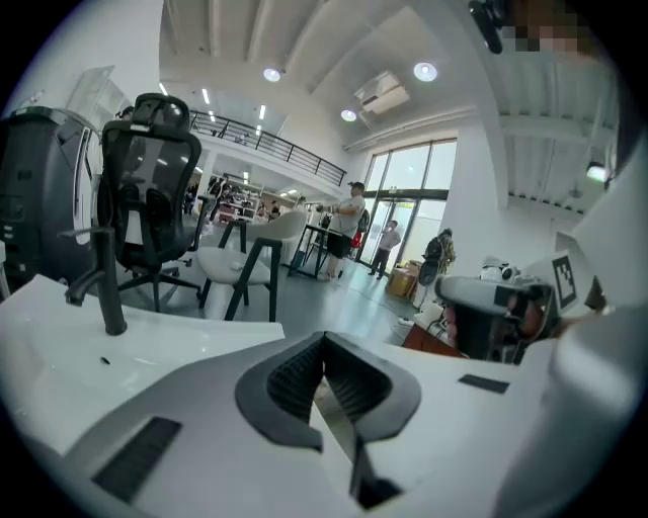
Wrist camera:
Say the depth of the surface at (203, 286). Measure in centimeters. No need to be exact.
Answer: 105 centimeters
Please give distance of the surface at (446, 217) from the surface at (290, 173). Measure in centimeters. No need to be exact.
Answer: 506 centimeters
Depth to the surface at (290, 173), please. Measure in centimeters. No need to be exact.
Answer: 511 centimeters
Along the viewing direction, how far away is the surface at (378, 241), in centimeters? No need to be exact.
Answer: 477 centimeters
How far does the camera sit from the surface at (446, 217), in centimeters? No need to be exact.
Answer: 273 centimeters
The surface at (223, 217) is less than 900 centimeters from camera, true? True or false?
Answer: True
